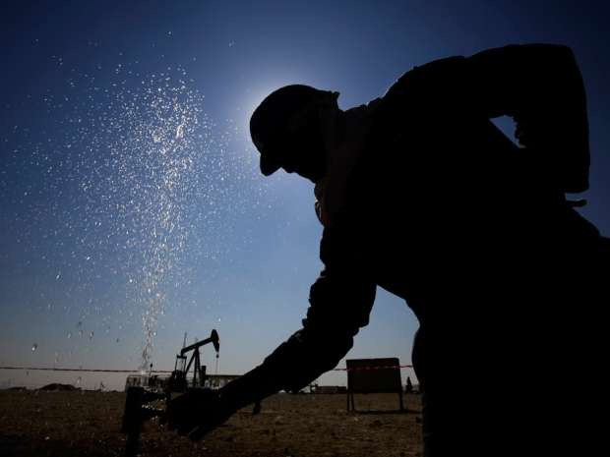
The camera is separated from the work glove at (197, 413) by 967 millimetres.
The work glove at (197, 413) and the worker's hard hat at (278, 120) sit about 826 millimetres from each other.
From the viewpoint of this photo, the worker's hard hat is 1244 millimetres away.
